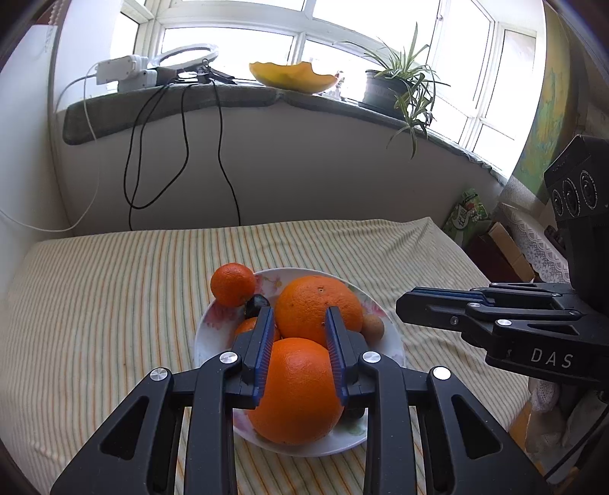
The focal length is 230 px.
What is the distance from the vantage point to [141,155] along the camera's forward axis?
311 mm

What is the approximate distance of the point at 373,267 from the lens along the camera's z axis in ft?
1.06

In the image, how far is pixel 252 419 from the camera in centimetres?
10.9

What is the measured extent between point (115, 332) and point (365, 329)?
0.24 meters

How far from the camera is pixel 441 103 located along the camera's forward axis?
4.075 ft

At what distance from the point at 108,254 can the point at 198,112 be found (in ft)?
0.87

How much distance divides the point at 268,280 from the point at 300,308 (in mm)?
67

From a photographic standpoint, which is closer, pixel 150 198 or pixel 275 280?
pixel 275 280

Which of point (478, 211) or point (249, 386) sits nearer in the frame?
point (249, 386)

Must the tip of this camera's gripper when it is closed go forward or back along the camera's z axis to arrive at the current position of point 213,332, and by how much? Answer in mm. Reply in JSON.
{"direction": "forward", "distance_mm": 44}

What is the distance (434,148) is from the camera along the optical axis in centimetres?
53.8

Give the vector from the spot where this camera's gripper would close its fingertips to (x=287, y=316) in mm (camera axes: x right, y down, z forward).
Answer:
(-9, 15, 46)

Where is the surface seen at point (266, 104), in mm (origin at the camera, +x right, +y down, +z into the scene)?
(-58, -261, 351)

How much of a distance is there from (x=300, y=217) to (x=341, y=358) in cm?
48.3

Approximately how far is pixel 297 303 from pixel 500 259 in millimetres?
825

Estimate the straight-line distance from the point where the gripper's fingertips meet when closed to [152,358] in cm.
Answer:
14.8

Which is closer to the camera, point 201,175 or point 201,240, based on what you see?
point 201,240

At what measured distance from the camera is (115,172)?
0.31m

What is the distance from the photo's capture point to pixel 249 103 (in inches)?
13.38

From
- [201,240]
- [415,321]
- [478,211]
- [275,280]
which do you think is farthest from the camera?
[478,211]

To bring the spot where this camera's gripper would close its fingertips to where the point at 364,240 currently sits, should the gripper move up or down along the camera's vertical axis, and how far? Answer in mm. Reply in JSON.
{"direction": "up", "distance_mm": 54}

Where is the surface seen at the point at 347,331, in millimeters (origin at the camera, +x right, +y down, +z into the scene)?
(22, 35, 100)

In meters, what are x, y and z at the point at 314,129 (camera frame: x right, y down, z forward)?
(0.028, -0.241, 0.414)

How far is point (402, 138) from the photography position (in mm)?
486

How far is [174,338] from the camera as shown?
18.6 cm

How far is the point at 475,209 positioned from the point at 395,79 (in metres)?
0.56

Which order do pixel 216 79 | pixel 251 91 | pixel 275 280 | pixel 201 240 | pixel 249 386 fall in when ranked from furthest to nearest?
pixel 216 79 > pixel 251 91 > pixel 201 240 > pixel 275 280 > pixel 249 386
